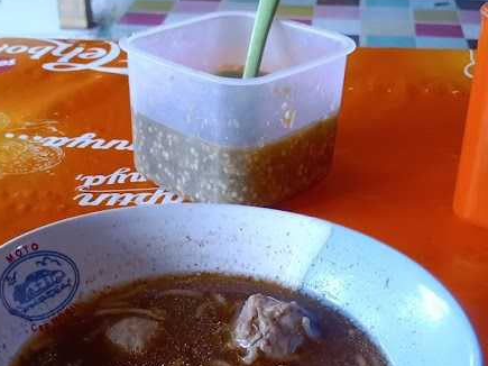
To fit around the plastic container seen at (x=235, y=111), the fingers should spread 4.3 in.
In the real scene, the green plastic spoon seen at (x=261, y=29) and the plastic container seen at (x=235, y=111) are separated by 2.2 in, point to point.
From the viewpoint of this photo, the green plastic spoon seen at (x=261, y=29) is 24.4 in away.
